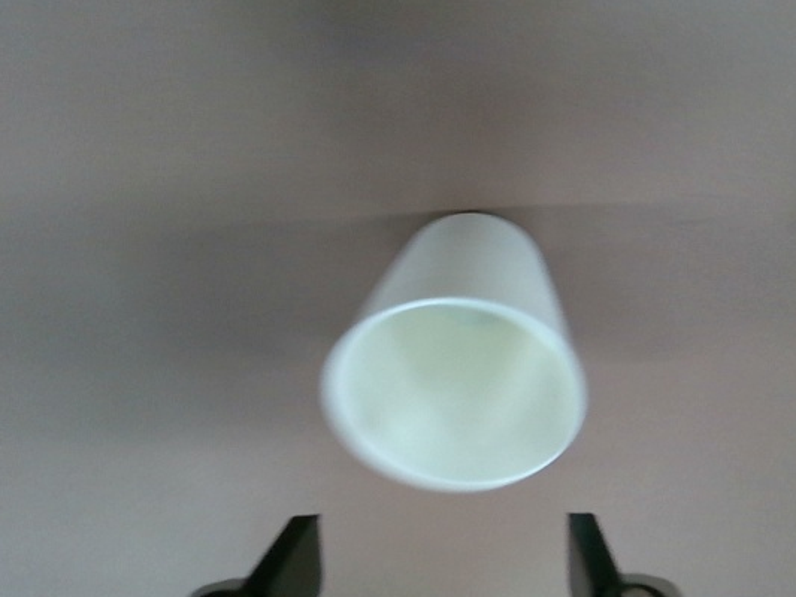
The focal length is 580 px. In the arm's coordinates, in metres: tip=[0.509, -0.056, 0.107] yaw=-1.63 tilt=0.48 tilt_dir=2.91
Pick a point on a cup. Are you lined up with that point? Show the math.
Cup: pixel (436, 397)
Spot straight below the gripper: (455, 450)
Error right in the image ≈ -0.008 m
Error up in the image ≈ 0.005 m
Image right, in the arm's axes = (cos(yaw), sin(yaw)) = (cos(-1.63), sin(-1.63)) = (-0.059, -0.998)
Image up, in the arm's axes = (-sin(yaw), cos(yaw)) = (0.998, -0.059)
Move = error right × image right + error up × image up = -0.008 × (-0.059, -0.998) + 0.005 × (0.998, -0.059) = (0.005, 0.008) m
Target = tip + move = (0.509, -0.056) + (0.005, 0.008) = (0.514, -0.048) m
Length of the move = √(0.005² + 0.008²) = 0.009 m
Lined up (within 0.02 m)? 0.009 < 0.02, so yes
